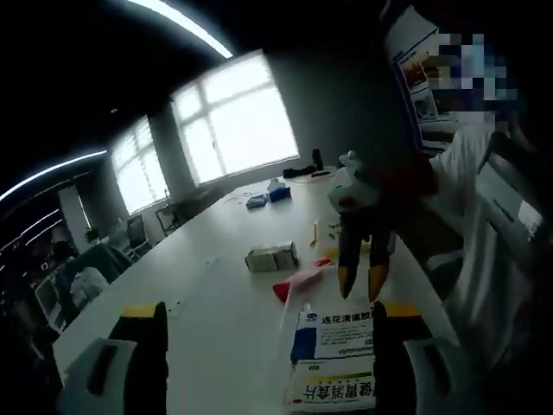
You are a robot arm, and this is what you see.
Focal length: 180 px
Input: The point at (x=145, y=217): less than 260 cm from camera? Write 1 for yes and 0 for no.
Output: 0
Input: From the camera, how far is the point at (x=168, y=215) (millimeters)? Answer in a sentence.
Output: Looking through the camera, the point at (x=168, y=215) is about 3039 mm away.
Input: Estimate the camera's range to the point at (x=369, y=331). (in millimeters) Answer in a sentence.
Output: In camera coordinates, the point at (x=369, y=331) has a depth of 172 mm.
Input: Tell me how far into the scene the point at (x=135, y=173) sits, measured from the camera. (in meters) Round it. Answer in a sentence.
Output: The camera is separated from the point at (x=135, y=173) by 3.17 m.
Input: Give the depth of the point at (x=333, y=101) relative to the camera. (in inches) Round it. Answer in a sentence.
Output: The point at (x=333, y=101) has a depth from the camera of 77 in.
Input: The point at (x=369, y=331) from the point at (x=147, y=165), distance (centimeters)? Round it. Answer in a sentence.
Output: Measured in 3D, the distance from the point at (x=369, y=331) to the point at (x=147, y=165) is 414 cm.
